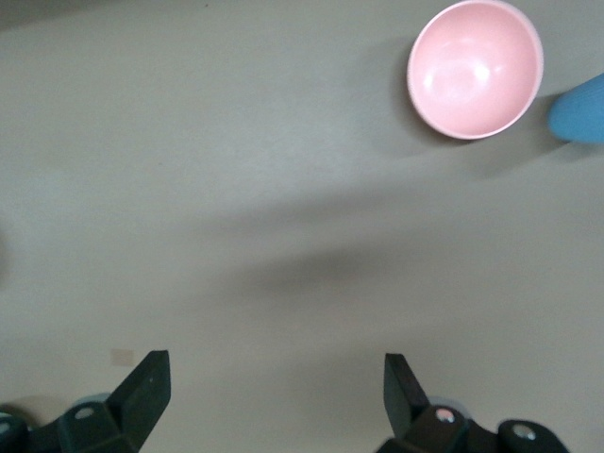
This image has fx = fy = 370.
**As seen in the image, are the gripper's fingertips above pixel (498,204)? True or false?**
false

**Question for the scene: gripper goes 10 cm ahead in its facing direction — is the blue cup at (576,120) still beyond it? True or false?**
true

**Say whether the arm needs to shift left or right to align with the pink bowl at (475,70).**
right

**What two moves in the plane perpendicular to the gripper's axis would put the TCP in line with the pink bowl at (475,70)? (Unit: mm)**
205 mm right, 207 mm up

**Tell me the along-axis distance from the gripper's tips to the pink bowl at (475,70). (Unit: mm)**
~266 mm

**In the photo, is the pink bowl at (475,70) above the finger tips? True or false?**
true

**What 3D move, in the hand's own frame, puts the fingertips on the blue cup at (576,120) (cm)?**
29.8 cm right, 14.7 cm up, 23.1 cm forward

